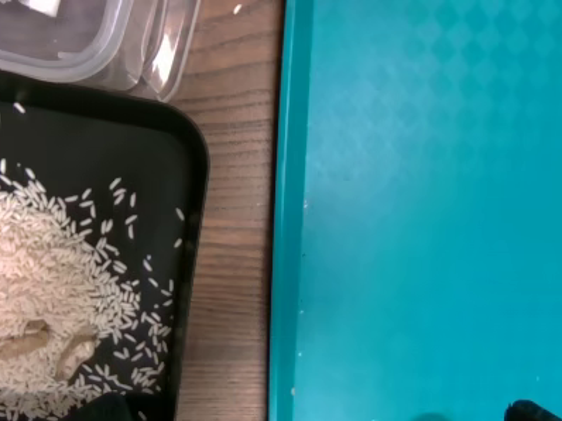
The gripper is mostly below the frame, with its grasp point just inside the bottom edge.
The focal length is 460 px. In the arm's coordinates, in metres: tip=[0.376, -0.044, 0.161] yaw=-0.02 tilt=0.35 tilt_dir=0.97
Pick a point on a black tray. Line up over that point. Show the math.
Black tray: pixel (93, 136)
Going straight down, the gripper lands at: (258, 267)
Offset right in the image ≈ -0.080 m
Offset up in the image ≈ 0.068 m
Image right, in the arm's axes = (cos(yaw), sin(yaw)) = (cos(-0.02), sin(-0.02)) = (1.000, -0.020)
Image up, in the arm's axes = (-sin(yaw), cos(yaw)) = (0.020, 1.000)
Move = offset right × image right + offset up × image up = -0.080 × (1.000, -0.020) + 0.068 × (0.020, 1.000) = (-0.079, 0.070) m
Target = tip + move = (0.376, -0.044) + (-0.079, 0.070) = (0.297, 0.026) m
Length of the move = √((-0.079)² + 0.070²) = 0.106 m
Already lined up (within 0.02 m)? 0.106 ≥ 0.02, so no
